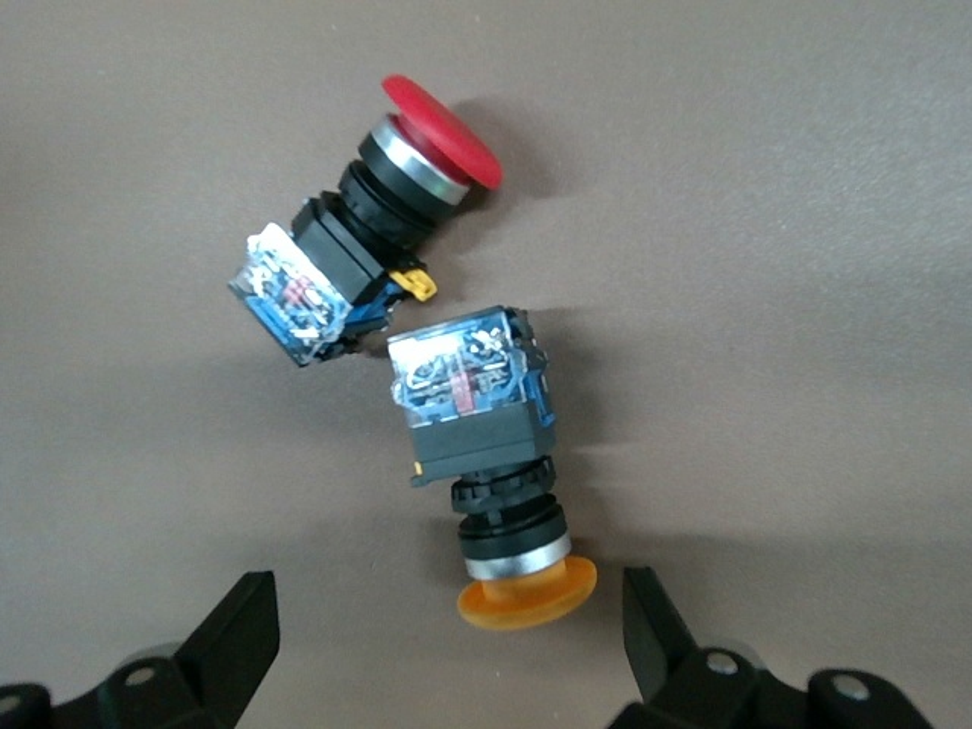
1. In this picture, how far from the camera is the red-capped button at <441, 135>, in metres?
Somewhere near 0.138 m.
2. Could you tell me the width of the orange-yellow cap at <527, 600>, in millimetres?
12 mm or so.
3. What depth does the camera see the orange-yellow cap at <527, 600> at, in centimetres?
15.0 cm.
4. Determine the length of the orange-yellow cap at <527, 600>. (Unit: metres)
About 0.036 m, I think.
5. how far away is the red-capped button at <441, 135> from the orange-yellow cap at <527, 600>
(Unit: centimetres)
The distance is about 11.7 cm.
